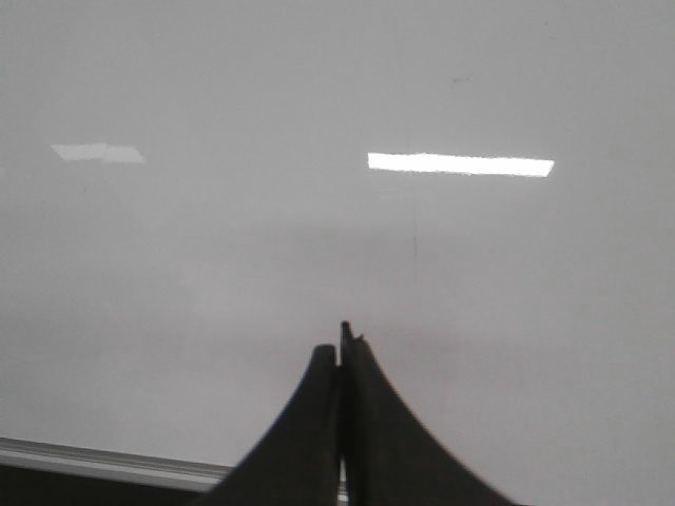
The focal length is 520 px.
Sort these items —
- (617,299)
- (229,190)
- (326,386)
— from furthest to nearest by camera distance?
1. (229,190)
2. (617,299)
3. (326,386)

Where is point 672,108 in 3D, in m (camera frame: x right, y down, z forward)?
(0.182, -0.071, 0.281)

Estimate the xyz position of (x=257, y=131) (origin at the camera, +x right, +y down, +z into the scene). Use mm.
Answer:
(-46, -67, 316)

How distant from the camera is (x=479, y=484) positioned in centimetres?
6.4

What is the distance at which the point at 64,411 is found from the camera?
0.345 metres

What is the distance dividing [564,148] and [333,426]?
0.257 metres

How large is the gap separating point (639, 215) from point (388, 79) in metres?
0.157

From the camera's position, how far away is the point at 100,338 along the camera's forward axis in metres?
0.336

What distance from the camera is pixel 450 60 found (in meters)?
0.298

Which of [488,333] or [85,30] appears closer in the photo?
[488,333]

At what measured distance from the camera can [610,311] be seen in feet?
0.936

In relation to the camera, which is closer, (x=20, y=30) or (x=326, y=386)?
(x=326, y=386)

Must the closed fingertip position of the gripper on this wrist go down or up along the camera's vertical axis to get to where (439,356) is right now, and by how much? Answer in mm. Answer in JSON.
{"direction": "down", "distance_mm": 35}

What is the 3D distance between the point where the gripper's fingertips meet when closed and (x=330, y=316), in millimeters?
193

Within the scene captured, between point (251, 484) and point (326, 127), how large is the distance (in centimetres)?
26.3

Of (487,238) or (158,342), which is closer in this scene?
(487,238)

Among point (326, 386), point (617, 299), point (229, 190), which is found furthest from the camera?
point (229, 190)

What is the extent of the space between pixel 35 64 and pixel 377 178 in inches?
9.19

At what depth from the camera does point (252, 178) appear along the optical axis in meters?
0.316

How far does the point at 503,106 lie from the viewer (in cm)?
29.4

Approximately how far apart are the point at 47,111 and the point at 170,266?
12.9 cm

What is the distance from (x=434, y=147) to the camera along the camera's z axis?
0.299 meters

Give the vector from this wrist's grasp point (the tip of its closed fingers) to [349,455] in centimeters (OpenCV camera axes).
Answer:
(0.0, 0.5, -2.7)

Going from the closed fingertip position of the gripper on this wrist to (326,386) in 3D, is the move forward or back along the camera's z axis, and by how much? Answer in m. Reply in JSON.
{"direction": "back", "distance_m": 0.025}

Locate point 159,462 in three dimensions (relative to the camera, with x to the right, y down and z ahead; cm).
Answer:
(-11.3, 14.4, 34.0)

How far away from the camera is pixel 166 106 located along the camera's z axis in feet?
1.065

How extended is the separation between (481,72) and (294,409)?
260mm
